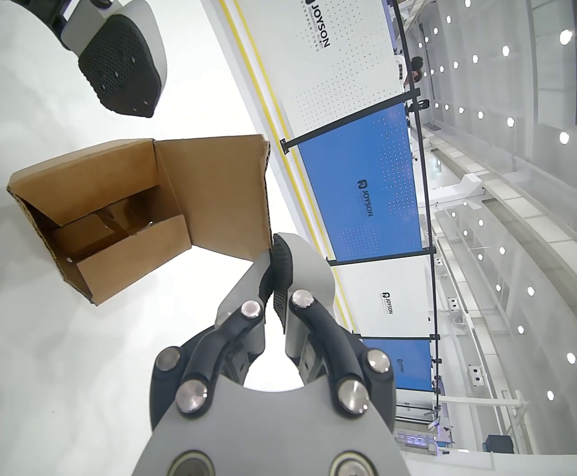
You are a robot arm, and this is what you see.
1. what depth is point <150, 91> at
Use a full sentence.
From the viewpoint of this photo, point <150, 91> is 0.10m away.
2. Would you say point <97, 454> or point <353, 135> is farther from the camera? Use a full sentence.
In this photo, of point <97, 454> and point <353, 135>, the more distant one is point <353, 135>.
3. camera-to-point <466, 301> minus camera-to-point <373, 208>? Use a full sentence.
Subtracting the depth of point <373, 208> from that of point <466, 301> gives 2.46m.
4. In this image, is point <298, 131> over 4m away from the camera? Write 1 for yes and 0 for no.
0
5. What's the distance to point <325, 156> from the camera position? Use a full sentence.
Looking through the camera, point <325, 156> is about 2.12m away.
